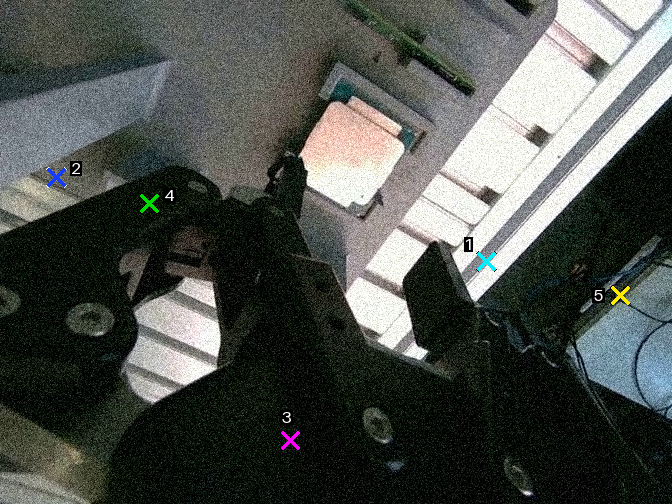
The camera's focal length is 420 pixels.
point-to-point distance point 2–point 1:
25.4 cm
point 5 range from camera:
111.3 cm
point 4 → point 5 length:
131.1 cm
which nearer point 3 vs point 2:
point 3
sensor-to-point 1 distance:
25.6 cm
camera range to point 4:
9.5 cm
